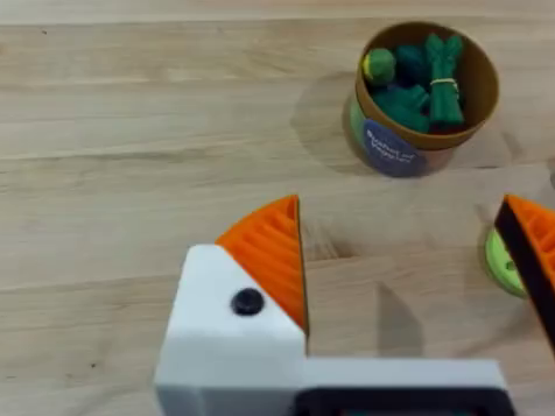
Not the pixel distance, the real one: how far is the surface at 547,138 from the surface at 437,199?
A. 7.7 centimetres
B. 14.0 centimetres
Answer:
B
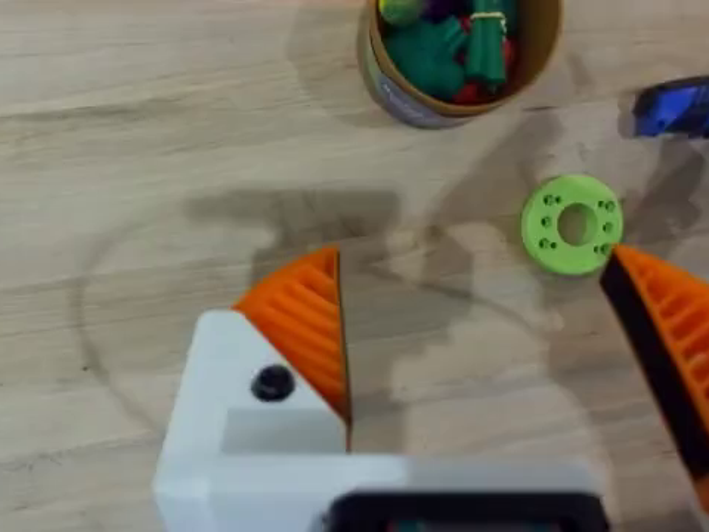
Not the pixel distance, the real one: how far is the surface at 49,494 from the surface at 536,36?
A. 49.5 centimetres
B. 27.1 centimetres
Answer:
A
